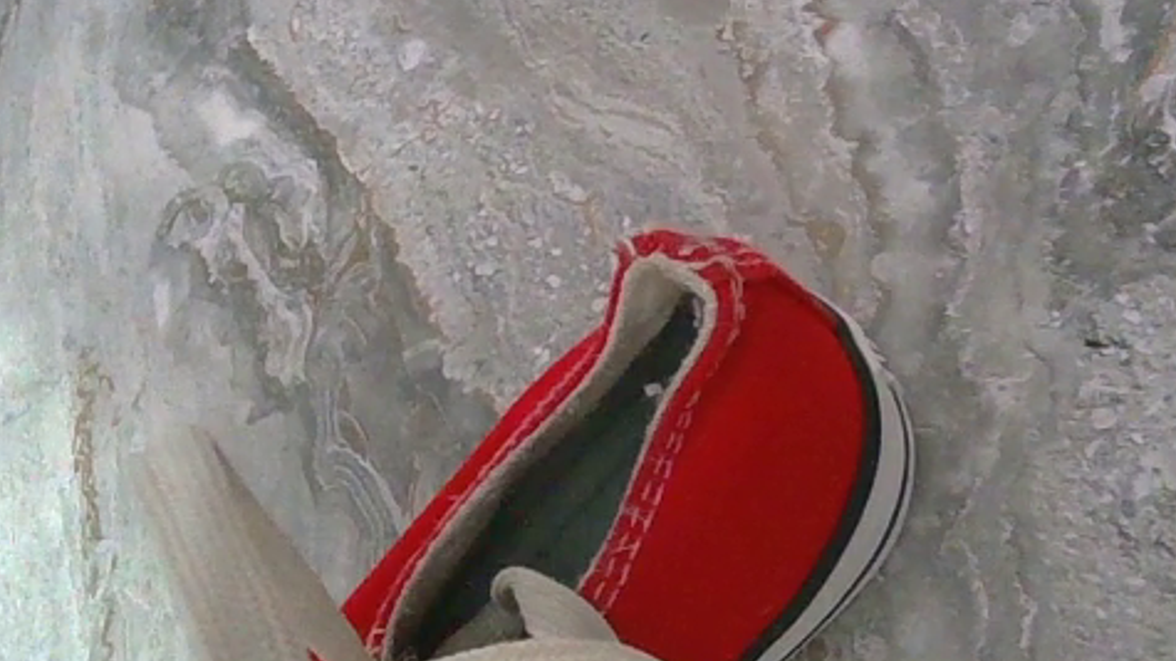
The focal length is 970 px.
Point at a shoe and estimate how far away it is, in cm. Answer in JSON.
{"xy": [704, 466], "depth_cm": 13.7}
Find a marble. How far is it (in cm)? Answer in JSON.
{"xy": [276, 125], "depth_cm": 30.7}
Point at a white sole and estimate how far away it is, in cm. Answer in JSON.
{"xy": [880, 523], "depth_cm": 16.6}
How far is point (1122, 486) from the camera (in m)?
0.162
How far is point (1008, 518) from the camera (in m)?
0.170
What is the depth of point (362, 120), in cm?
28.7
